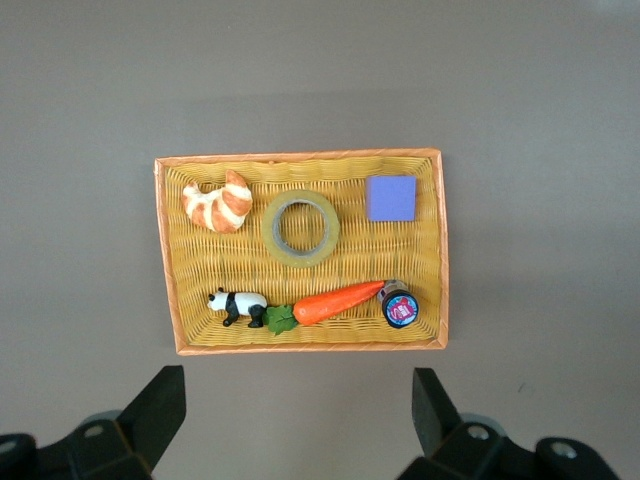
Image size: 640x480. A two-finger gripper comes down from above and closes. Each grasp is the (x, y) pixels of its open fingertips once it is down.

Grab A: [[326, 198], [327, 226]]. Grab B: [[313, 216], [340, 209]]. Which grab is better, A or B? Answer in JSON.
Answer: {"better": "B", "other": "too_narrow"}

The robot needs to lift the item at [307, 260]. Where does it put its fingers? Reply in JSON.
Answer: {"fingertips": [[313, 238], [333, 257]]}

